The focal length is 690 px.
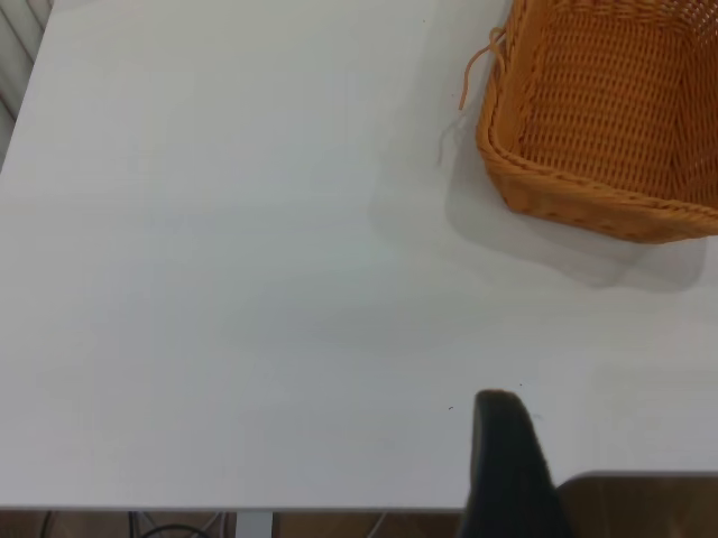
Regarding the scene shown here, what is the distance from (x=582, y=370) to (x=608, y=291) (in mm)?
66

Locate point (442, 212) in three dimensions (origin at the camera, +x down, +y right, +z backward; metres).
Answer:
(-0.050, 0.059, -0.530)

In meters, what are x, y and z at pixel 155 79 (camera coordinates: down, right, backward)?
(-0.167, -0.177, -0.580)

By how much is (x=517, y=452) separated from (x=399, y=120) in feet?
1.618

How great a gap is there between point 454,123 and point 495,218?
0.094 metres

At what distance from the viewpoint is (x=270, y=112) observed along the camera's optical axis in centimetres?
56.8

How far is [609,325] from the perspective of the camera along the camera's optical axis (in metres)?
0.491

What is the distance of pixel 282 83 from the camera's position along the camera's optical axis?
22.93 inches

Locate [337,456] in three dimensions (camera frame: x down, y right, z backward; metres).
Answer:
(0.116, -0.019, -0.442)

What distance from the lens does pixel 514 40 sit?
0.512 metres

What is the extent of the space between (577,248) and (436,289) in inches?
4.45

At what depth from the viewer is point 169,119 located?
1.841ft

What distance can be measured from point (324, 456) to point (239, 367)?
0.085 m

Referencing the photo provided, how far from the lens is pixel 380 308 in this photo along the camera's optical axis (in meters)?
0.491

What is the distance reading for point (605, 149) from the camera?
0.554m

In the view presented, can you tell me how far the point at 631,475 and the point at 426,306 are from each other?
0.173 m

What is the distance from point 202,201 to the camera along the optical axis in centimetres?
52.6

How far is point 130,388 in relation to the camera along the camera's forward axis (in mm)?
458
